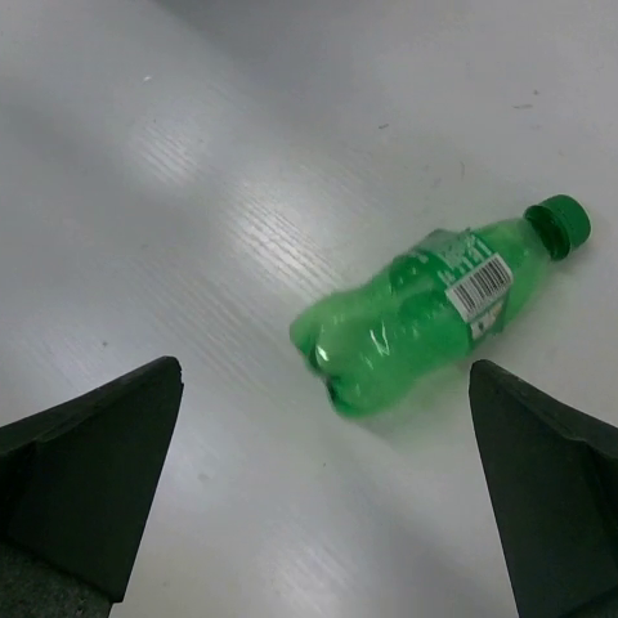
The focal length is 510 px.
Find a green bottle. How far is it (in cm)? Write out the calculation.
Location: (447, 295)
Edge pixels: (418, 245), (480, 343)
Span in pixels = sqrt((480 - 418)**2 + (343 - 245)**2) = 116 px
Actual span ~ 5.4 cm
Distance from the camera = focal length * actual span / span in pixels = 510 * 5.4 / 116 = 23.7 cm
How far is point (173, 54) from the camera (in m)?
0.322
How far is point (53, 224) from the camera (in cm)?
31.6
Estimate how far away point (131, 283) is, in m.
0.305
